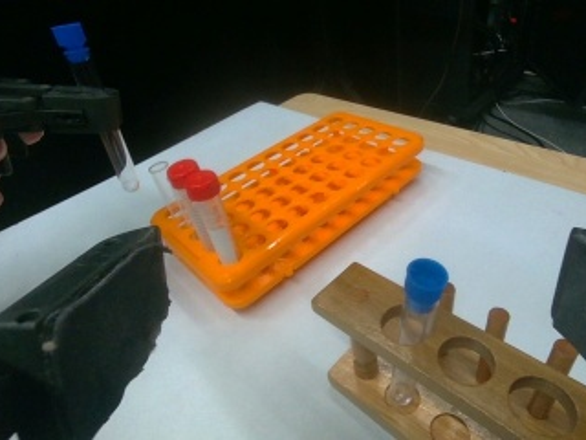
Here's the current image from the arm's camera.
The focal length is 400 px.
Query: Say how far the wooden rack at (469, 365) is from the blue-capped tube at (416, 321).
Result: about 4.8 cm
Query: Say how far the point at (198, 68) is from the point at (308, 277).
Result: about 110.1 cm
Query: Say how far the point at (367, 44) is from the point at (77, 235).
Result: about 137.4 cm
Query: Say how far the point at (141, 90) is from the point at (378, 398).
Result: about 109.0 cm
